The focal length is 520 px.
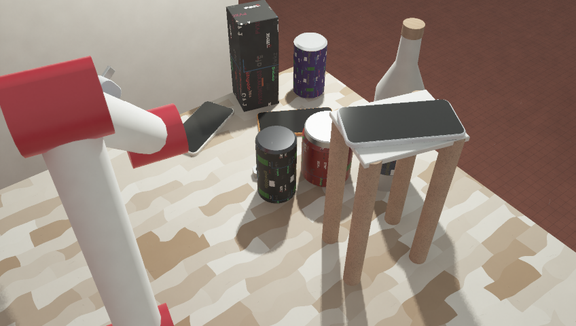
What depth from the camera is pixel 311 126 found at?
2.813ft

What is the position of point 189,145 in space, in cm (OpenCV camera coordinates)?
(-18.4, -3.3, 96.9)

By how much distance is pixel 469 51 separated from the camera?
91.88 inches

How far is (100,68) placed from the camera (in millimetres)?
1241

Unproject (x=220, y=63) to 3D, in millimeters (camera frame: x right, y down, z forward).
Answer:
(-189, -278, 1458)

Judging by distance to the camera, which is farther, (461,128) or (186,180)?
(186,180)

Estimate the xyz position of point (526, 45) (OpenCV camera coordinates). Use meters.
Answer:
(1.089, -0.538, 2.378)

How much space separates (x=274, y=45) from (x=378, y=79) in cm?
127.4

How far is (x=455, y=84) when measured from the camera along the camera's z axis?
2.156 m

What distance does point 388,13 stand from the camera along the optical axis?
257.9 centimetres

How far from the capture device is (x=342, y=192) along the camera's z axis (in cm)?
74.3

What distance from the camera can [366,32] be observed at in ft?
8.032

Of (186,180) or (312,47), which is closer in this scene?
(186,180)

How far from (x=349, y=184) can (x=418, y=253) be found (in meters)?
0.188

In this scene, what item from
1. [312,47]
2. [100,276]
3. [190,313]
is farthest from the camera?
[312,47]

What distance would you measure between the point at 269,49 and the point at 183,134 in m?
0.390

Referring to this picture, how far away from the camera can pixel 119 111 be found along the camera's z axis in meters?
0.484

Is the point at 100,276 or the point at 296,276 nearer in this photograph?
the point at 100,276

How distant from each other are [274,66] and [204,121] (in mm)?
172

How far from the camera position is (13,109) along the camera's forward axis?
37.8cm

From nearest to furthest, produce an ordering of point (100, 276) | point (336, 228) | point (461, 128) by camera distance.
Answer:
point (100, 276), point (461, 128), point (336, 228)

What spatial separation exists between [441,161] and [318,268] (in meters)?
0.258

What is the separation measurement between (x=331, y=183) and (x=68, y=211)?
0.370m
